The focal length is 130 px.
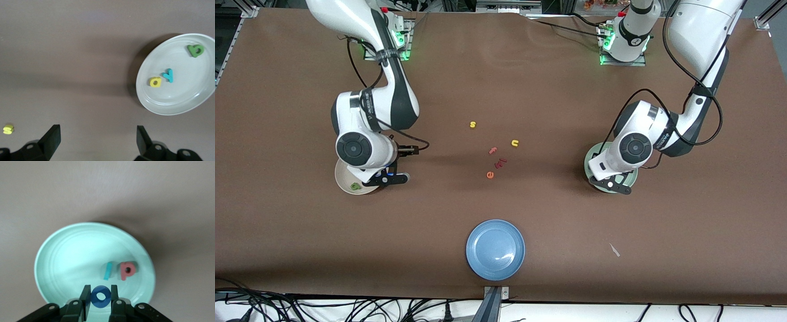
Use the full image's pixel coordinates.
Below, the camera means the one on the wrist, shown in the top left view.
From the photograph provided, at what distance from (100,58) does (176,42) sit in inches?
6.34

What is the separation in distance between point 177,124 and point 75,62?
0.339 m

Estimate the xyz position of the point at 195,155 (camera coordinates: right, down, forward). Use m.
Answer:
(0.064, 0.054, 0.094)

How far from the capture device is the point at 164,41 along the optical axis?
10.61 inches

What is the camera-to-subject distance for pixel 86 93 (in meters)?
0.310

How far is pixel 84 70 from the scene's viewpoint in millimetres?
284

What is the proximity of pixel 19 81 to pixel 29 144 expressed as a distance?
0.744ft

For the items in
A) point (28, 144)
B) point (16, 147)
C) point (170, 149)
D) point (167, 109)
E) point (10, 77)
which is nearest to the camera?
point (28, 144)

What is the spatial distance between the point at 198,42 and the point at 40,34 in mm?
314

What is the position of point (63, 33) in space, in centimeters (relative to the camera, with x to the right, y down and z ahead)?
(-8.6, -9.2, 24.8)

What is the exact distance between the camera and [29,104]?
312mm

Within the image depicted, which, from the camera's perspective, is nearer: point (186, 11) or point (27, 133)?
point (186, 11)

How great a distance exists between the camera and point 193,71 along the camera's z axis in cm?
30.3

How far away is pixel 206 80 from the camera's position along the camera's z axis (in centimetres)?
30.9

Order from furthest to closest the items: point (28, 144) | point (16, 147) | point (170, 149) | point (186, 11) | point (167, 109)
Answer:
point (170, 149), point (16, 147), point (167, 109), point (186, 11), point (28, 144)

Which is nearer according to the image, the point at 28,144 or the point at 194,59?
the point at 28,144

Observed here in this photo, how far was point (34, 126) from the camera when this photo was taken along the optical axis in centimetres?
34.2

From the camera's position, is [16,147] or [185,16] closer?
[185,16]

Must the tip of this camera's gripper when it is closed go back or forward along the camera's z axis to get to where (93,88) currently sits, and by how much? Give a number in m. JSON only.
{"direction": "forward", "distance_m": 0.143}

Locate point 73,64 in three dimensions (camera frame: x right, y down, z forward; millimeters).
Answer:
(-74, -35, 277)

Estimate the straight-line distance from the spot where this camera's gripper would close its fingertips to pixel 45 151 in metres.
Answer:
0.067

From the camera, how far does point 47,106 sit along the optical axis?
318mm

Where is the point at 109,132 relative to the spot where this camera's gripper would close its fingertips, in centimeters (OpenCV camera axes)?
(1.3, 9.0, 21.0)

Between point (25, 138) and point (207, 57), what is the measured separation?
50.1cm

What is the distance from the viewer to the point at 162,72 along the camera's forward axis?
29.7 cm

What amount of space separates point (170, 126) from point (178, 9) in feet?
1.018

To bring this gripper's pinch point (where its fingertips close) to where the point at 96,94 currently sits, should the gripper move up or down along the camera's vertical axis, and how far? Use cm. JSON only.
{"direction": "up", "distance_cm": 2.7}
